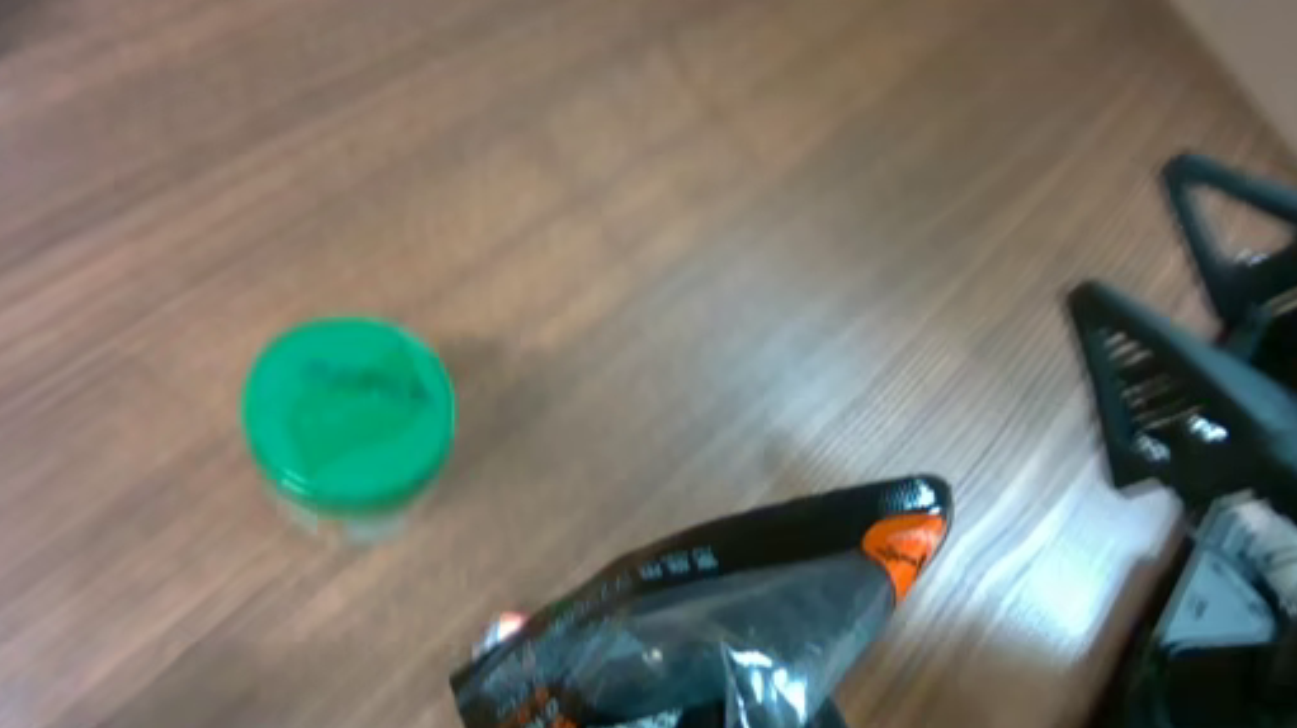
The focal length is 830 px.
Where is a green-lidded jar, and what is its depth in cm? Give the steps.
Position in the image: (348, 389)
Edges: (286, 508), (405, 331)
Apparent size = sqrt((405 - 286)^2 + (508 - 331)^2) = 213 px
Actual size: about 7.1 cm
Distance = focal length * actual size / apparent size = 830 * 7.1 / 213 = 27.7 cm
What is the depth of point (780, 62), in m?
0.510
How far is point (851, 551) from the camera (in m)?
0.105
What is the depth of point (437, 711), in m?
0.337
